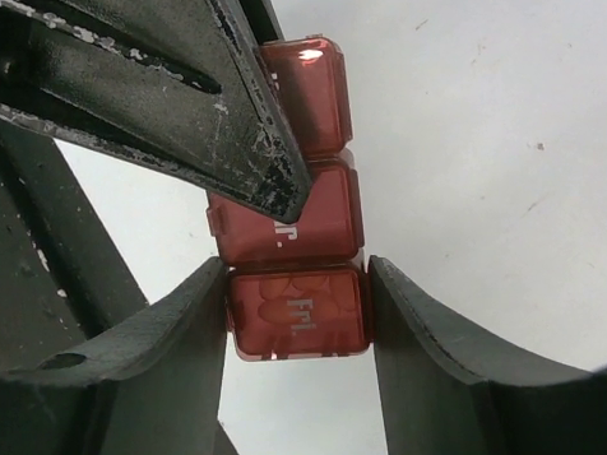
what is distance of the spot at (189, 91) to the camera
(in centimetres)

11.4

how much behind the spot at (480, 384) is the spot at (19, 242)
(in centimetres)

25.3

Given 17 cm, is the spot at (538, 288) nearer the camera than that? (yes/no)

No.

Checking: how far is the spot at (311, 247) from my camera right now in centimetres?

13.1

Let me know the depth of the spot at (283, 307). (in centimetres)

13.2

Could you estimate how far the spot at (168, 124) is from the camera in centimetres?

11.7

